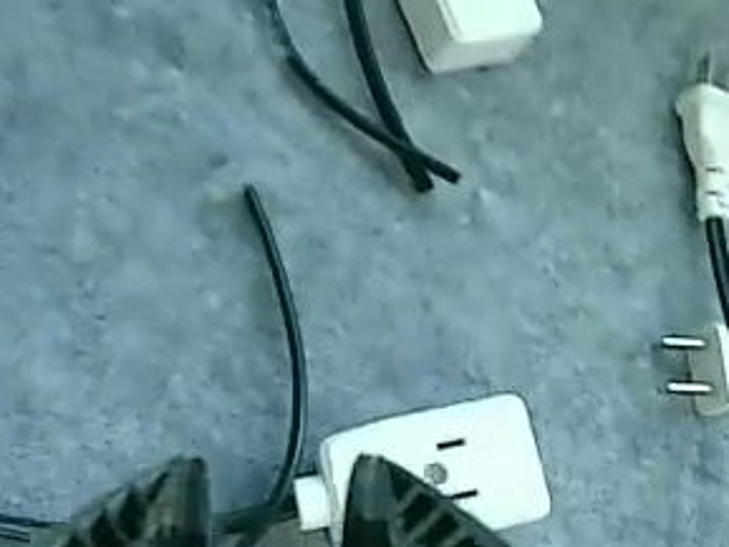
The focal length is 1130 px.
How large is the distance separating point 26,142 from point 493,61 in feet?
0.417

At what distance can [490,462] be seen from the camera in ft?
0.856

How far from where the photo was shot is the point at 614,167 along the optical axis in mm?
316

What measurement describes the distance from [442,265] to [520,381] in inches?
1.39

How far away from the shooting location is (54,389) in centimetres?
25.2

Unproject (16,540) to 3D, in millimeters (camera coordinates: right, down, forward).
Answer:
(-75, 58, 242)

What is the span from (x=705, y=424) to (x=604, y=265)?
0.160 feet

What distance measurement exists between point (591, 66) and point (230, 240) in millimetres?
119

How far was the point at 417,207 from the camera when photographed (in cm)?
29.4

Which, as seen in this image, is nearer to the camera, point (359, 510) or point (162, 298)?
point (359, 510)

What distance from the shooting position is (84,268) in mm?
262

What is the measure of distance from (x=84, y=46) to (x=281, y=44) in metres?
0.051

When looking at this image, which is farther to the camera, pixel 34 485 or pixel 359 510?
pixel 34 485

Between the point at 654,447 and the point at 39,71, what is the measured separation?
0.181 m

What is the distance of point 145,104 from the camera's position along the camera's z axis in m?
0.278

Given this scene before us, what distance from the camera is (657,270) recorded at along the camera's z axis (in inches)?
12.24

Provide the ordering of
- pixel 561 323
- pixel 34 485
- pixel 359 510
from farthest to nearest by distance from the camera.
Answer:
pixel 561 323, pixel 34 485, pixel 359 510

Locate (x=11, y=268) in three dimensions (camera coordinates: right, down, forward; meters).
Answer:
(-0.081, -0.001, 0.257)

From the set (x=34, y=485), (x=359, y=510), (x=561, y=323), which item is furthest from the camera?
(x=561, y=323)

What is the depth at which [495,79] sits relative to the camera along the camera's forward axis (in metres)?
0.313

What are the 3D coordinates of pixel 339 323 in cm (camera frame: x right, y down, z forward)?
(-0.6, 1.2, 27.8)

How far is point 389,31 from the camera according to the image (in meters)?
0.307

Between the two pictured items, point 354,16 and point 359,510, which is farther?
point 354,16
